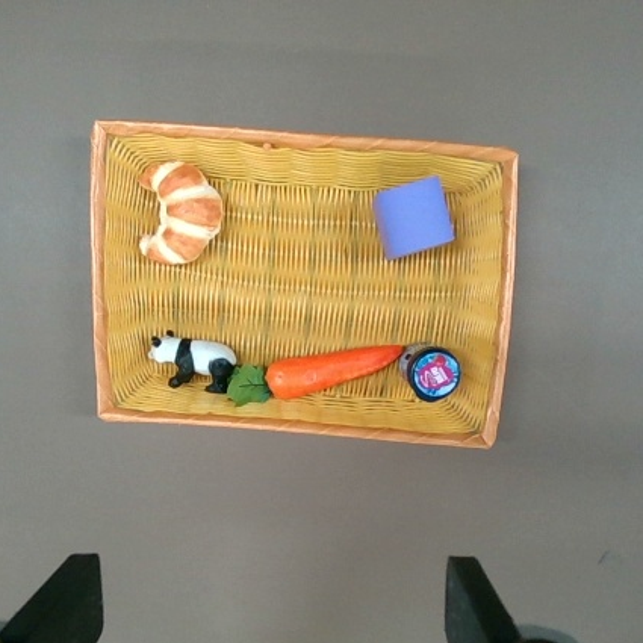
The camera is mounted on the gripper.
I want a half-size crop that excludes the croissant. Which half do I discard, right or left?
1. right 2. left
2.
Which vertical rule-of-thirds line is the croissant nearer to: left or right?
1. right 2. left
2.
